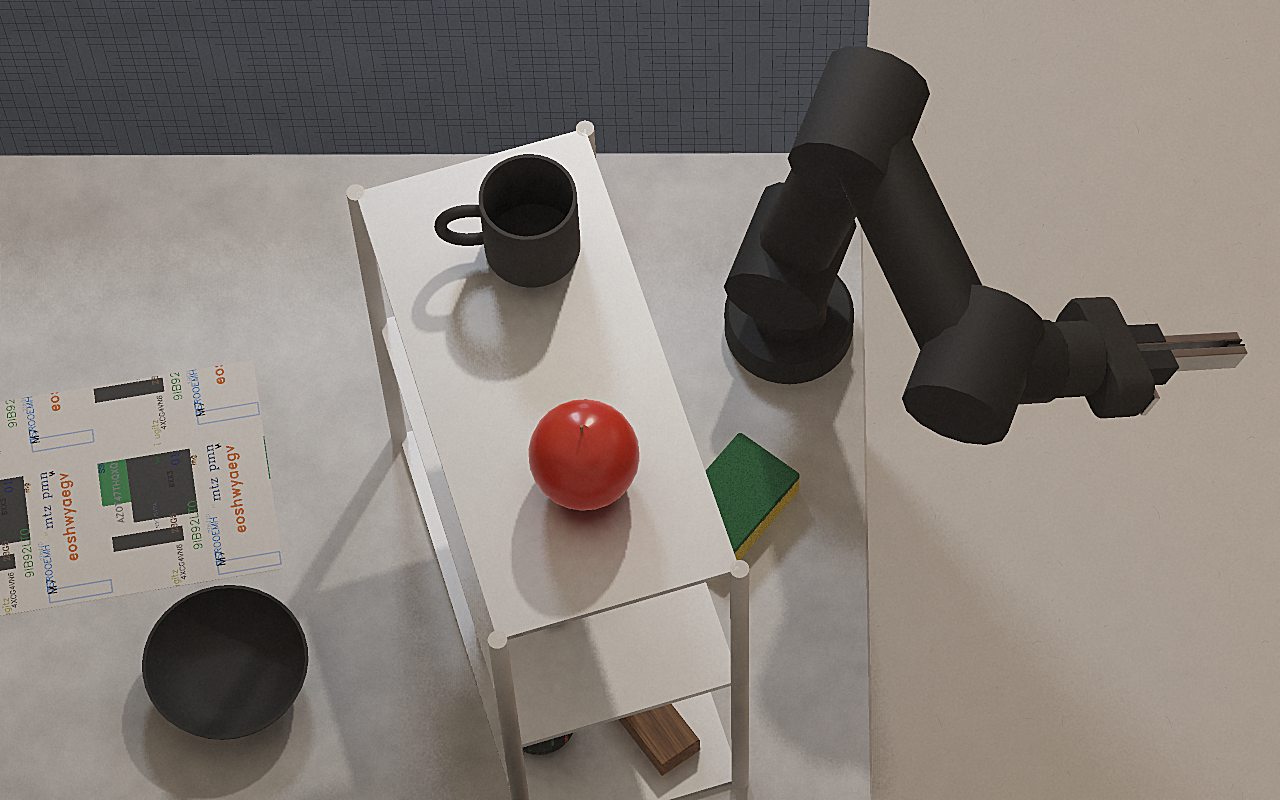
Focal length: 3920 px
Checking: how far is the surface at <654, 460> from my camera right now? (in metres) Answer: 3.00 meters
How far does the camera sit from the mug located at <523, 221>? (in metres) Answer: 3.09 meters
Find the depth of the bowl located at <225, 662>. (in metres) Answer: 3.41 meters
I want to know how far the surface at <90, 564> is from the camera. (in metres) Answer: 3.46 meters
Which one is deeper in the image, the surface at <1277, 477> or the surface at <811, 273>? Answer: The surface at <1277, 477>
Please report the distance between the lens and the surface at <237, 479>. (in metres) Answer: 3.49 meters
